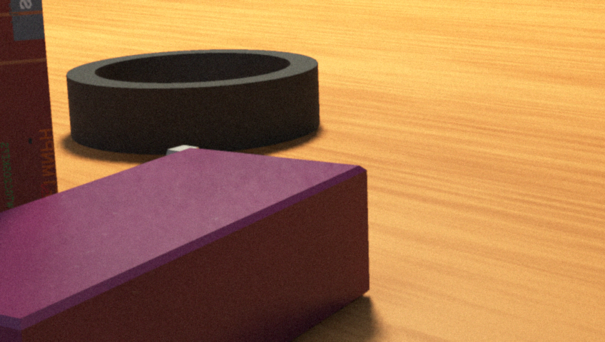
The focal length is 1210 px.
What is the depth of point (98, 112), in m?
0.437
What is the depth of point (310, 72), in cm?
45.4
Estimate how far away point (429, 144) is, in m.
0.431
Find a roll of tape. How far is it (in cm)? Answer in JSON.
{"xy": [193, 105], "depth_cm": 42.5}
